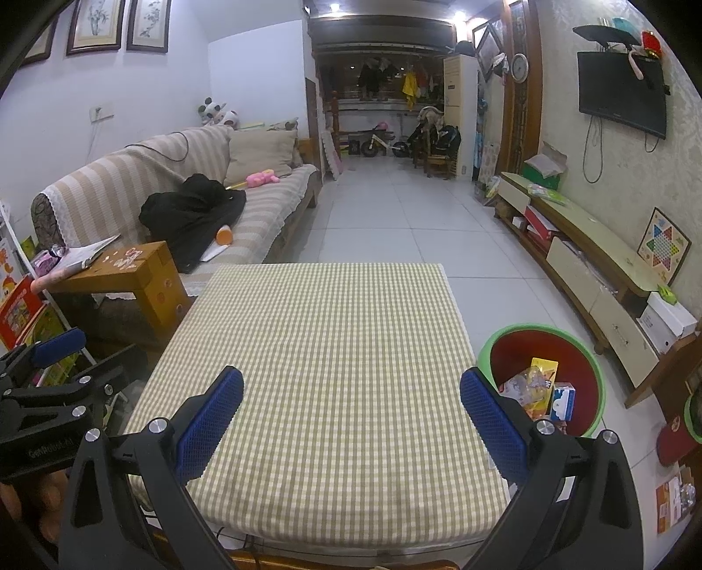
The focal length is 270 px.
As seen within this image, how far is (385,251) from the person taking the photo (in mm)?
1560

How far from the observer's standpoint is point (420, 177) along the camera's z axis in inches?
117.06

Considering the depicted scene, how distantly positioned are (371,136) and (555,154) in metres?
3.36

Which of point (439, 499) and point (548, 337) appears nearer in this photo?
point (439, 499)

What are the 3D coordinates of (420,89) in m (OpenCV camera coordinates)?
(1.149, -3.448, 3.437)

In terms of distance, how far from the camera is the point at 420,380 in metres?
0.37

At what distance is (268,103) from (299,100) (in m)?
0.26

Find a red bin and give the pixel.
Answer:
(588,373)

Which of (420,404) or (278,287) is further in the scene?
(278,287)

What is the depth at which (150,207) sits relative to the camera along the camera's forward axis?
794 mm

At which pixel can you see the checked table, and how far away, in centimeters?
(334, 333), 44.8 centimeters

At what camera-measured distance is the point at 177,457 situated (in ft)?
0.18

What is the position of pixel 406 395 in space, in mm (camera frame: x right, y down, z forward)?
(76, 139, 351)

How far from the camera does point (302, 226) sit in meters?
1.88

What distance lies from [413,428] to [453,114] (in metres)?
3.53

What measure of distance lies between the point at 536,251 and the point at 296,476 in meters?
1.77

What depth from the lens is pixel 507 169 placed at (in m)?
2.16

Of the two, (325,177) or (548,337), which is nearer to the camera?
(548,337)

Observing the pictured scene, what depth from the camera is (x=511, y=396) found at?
357 mm
